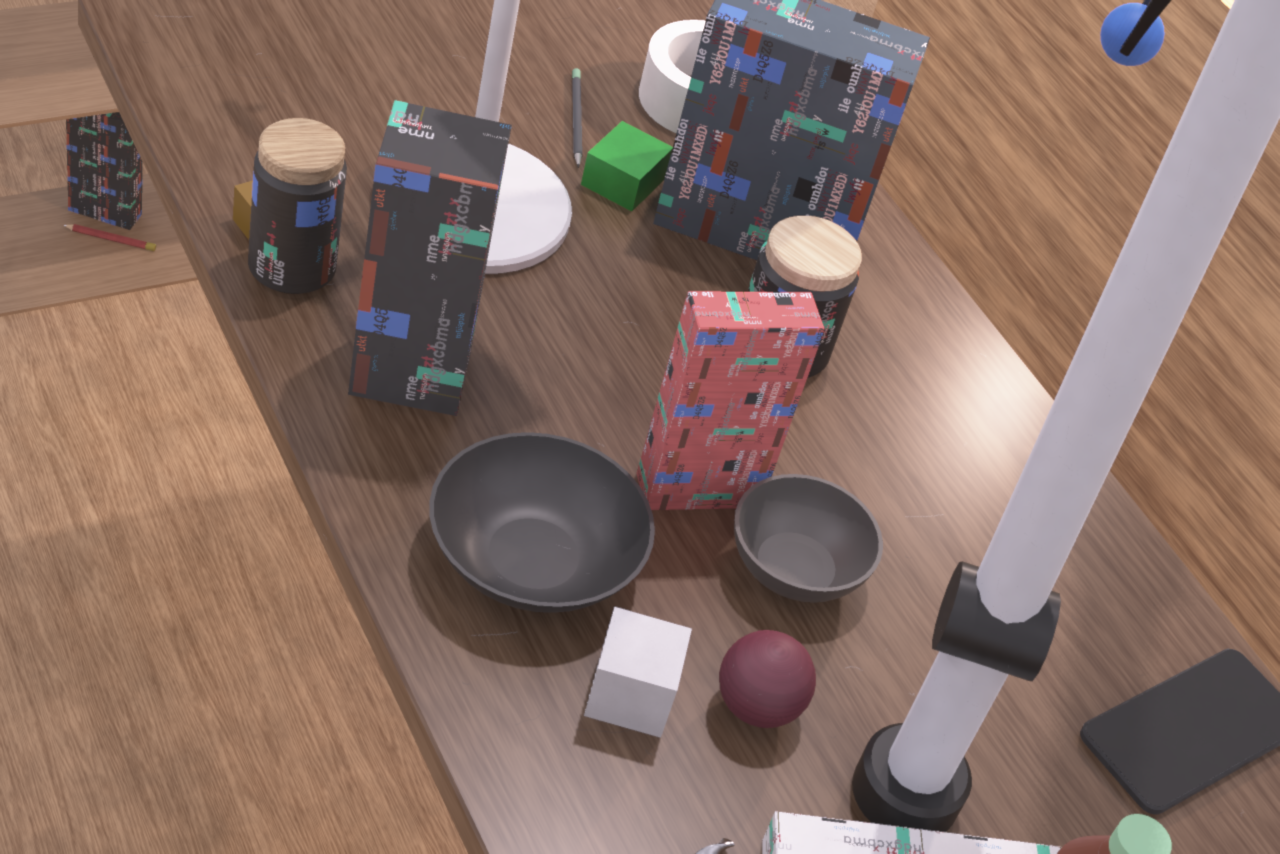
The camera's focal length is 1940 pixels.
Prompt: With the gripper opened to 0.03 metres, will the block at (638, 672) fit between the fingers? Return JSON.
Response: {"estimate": false}

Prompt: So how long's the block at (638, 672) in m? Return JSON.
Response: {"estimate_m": 0.07}

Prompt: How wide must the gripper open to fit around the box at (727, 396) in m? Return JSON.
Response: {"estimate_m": 0.09}

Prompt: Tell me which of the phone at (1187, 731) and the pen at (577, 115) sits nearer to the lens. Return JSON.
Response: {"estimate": "phone"}

